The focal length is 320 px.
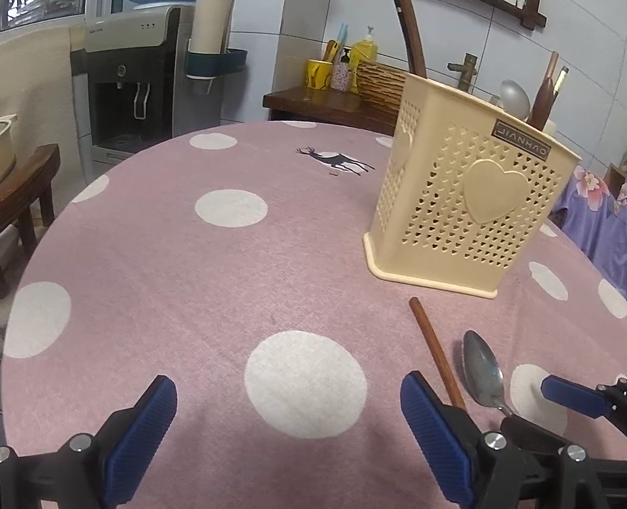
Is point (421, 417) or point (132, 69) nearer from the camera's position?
point (421, 417)

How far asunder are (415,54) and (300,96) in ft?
2.371

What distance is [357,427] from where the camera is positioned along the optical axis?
151 mm

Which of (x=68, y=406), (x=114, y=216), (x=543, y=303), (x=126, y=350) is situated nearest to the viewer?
(x=68, y=406)

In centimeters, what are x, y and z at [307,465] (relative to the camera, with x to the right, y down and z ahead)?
(-0.1, 10.2, 13.0)

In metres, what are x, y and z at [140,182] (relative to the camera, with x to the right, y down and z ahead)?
(-0.190, -0.085, 0.311)

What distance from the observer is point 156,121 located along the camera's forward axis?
69.8 centimetres

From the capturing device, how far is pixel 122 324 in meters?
0.171

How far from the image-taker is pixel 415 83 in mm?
186

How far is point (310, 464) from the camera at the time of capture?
0.131 metres

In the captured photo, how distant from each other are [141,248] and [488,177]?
26.4cm

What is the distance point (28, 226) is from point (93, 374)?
0.330 m

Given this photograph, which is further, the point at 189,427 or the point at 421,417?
the point at 189,427

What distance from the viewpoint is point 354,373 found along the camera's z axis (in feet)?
0.586

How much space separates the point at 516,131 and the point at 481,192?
0.169 feet

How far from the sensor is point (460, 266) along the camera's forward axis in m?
0.245

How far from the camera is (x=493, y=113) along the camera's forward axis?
16.2cm

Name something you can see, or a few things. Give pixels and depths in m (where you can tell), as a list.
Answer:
- caddy [470, 211]: 0.209 m
- spoon [481, 372]: 0.177 m
- water dispenser [137, 81]
